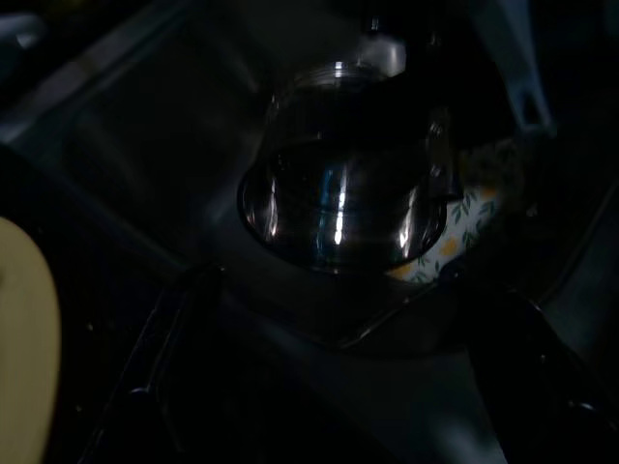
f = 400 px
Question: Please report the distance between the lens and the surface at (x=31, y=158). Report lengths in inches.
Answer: 10.7 in

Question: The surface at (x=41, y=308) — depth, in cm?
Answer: 12.9 cm

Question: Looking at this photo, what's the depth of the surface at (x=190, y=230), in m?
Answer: 0.398 m

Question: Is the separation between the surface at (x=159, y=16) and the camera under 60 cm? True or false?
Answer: True

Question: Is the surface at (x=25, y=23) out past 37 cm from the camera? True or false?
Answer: False

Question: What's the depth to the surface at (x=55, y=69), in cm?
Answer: 30.8 cm

